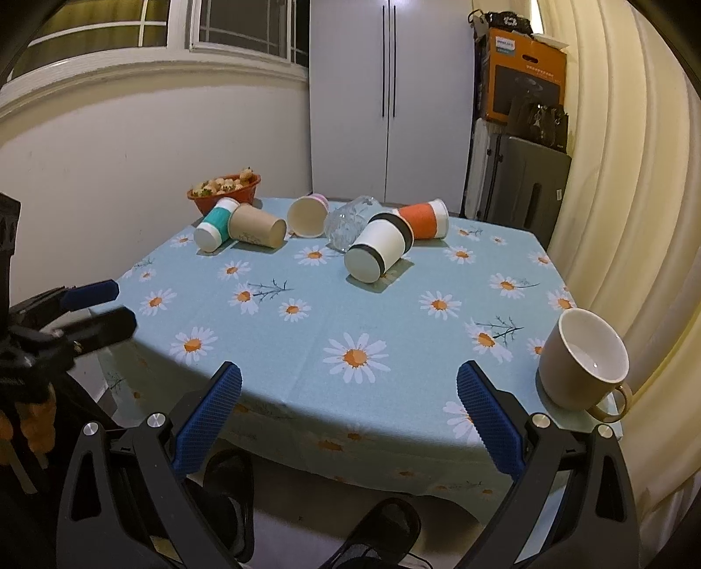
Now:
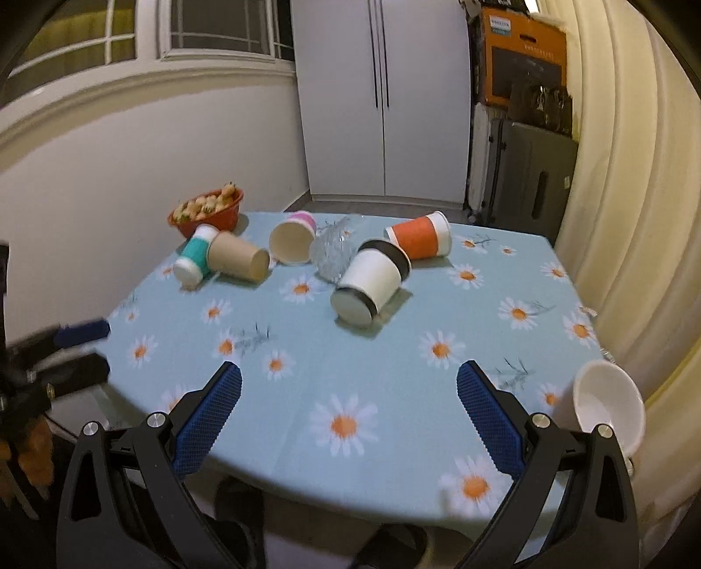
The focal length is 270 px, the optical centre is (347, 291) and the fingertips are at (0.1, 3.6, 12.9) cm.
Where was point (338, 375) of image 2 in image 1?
[350, 319]
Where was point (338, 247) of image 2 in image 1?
[351, 220]
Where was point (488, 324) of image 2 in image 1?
[480, 291]
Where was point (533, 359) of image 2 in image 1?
[521, 319]
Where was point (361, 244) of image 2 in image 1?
[372, 217]
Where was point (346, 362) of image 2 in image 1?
[356, 309]
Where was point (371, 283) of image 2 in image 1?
[381, 246]
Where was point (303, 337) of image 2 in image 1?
[317, 290]
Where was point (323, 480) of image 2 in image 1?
[337, 404]
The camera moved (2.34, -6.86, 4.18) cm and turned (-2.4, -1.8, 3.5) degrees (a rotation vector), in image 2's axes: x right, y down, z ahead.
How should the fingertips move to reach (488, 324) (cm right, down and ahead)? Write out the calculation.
Match in image 1: (480, 291)
Lens distortion: too large to triangulate
Depth by eye ≈ 30.0 cm
Right of the camera ≈ 17.6 cm
Down from the camera ≈ 4.1 cm
Offset = (right, down, depth) - fingertips = (17.6, 4.1, 30.0) - (0.1, 3.6, 12.9) = (17.5, 0.5, 17.1) cm
Between the fingers? no
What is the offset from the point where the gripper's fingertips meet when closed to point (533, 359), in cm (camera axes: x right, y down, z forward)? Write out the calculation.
Match in image 1: (521, 319)
Lens distortion: too large to triangulate
Depth by eye ≈ 25.1 cm
Right of the camera ≈ 21.7 cm
Down from the camera ≈ 7.9 cm
Offset = (right, down, depth) - fingertips = (21.7, 7.9, 25.1) - (0.1, 3.6, 12.9) = (21.6, 4.3, 12.2) cm
Between the fingers? no
